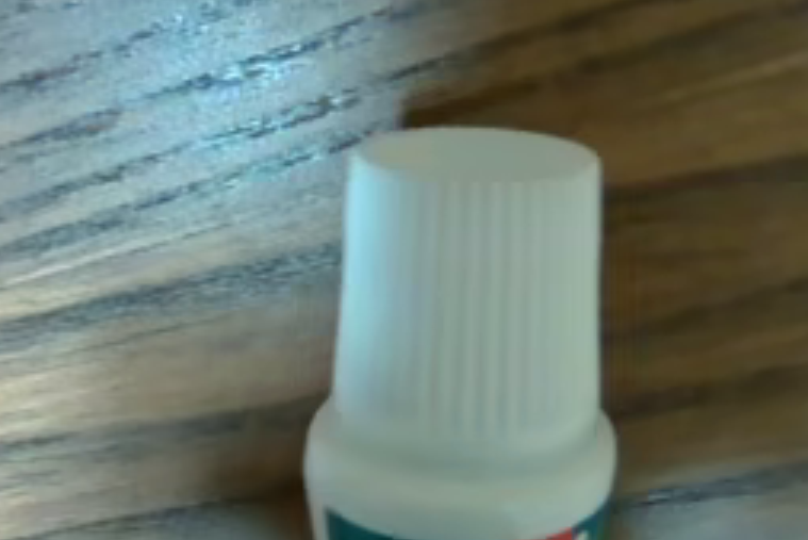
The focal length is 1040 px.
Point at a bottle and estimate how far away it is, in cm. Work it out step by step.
Location: (461, 432)
Edges: (314, 525), (602, 525)
Span in the image = 602 − 314 = 288 px
Actual span ≈ 1.9 cm
Depth = focal length × actual span ÷ span in the image = 1040 × 1.9 ÷ 288 = 6.9 cm
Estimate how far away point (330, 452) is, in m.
0.07
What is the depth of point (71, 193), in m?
0.08
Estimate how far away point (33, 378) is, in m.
0.09
